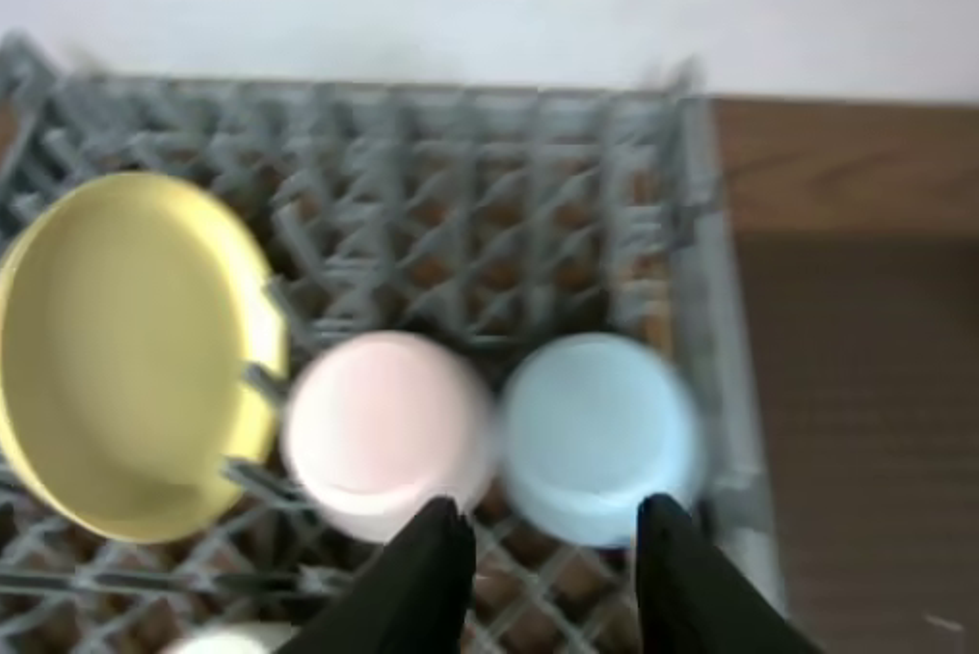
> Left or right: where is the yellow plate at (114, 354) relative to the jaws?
Left
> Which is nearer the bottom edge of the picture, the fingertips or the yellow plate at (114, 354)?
The fingertips
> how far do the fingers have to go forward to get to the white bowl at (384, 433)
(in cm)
Around 19 cm
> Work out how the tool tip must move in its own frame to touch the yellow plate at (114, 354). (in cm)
21 cm left, 9 cm down, 20 cm forward
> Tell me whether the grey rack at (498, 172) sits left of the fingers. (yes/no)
Yes
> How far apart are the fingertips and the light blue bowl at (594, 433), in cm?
Around 23 cm
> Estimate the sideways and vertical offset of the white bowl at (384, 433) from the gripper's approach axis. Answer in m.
0.08 m left, 0.13 m down
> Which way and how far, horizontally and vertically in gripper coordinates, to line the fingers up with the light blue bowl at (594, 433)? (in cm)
3 cm right, 13 cm down
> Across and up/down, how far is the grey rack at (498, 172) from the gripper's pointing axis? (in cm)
4 cm left, 5 cm down
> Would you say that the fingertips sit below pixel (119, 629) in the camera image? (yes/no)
No
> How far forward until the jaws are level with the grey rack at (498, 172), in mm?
Around 433 mm
